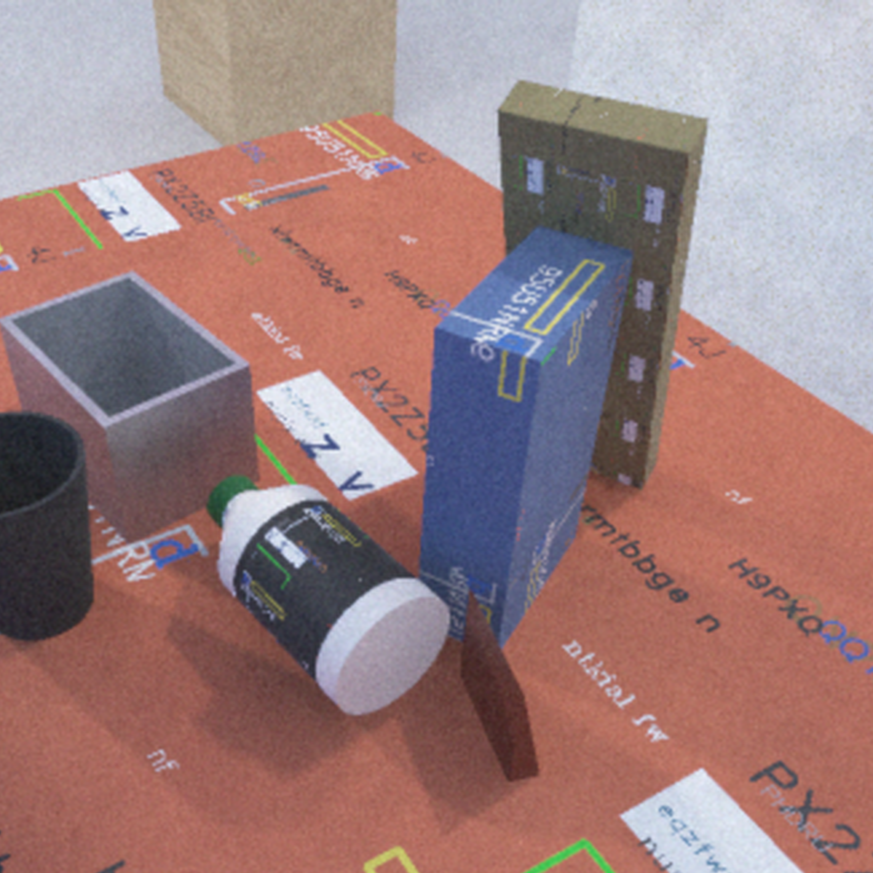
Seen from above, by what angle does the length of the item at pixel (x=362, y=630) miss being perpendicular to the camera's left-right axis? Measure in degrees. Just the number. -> 44
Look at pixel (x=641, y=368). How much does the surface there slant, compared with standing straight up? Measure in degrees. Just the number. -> 18
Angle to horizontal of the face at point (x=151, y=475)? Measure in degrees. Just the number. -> 90
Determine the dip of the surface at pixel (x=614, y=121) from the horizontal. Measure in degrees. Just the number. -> 20
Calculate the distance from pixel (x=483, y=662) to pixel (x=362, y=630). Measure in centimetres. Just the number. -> 6.2
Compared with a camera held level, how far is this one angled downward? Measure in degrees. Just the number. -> 38
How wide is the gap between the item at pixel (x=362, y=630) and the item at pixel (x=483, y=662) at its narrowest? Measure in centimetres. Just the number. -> 0.8
